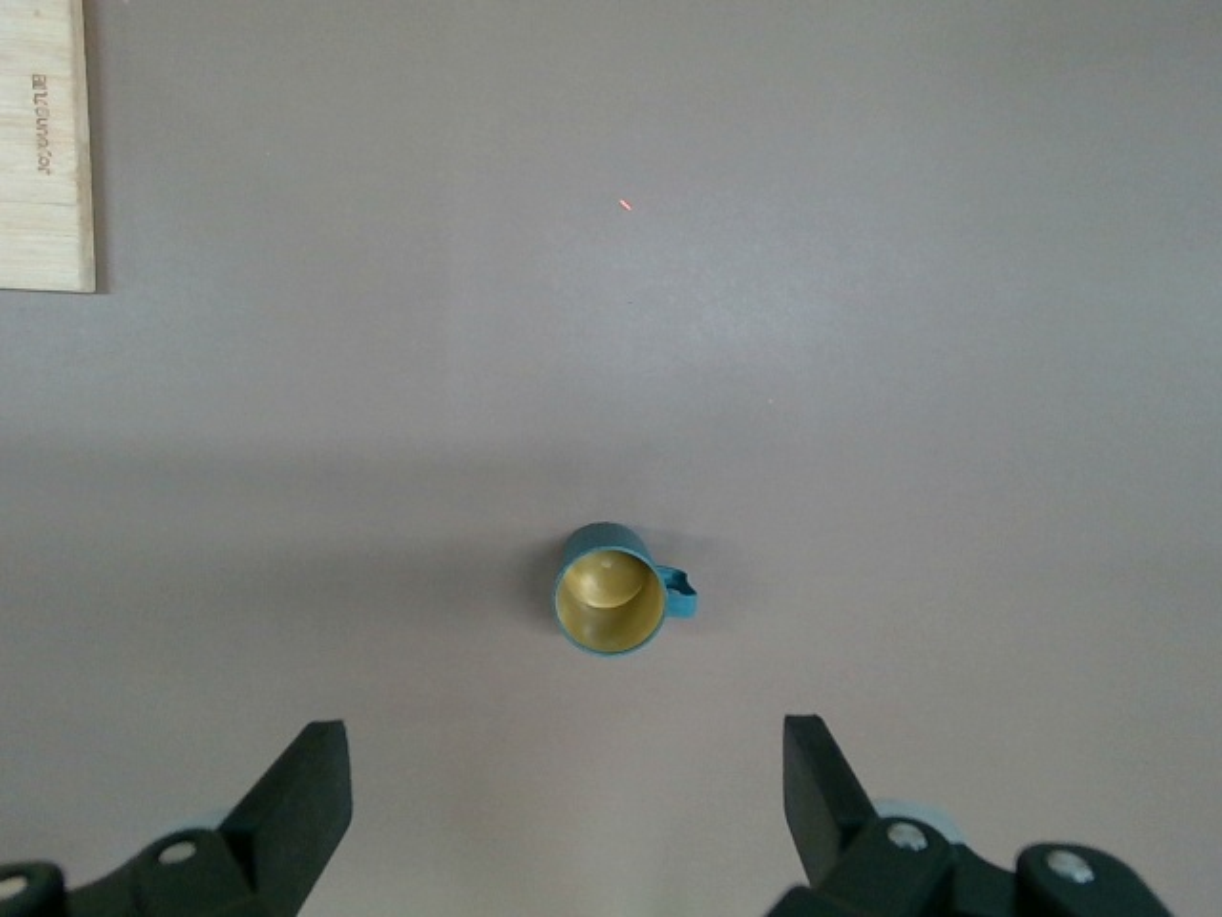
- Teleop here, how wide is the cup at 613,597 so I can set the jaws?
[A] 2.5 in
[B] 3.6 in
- [B]
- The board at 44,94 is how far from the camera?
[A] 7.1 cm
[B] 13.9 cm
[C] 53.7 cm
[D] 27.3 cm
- [C]
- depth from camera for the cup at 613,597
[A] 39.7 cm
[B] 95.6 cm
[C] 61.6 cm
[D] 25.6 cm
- [C]
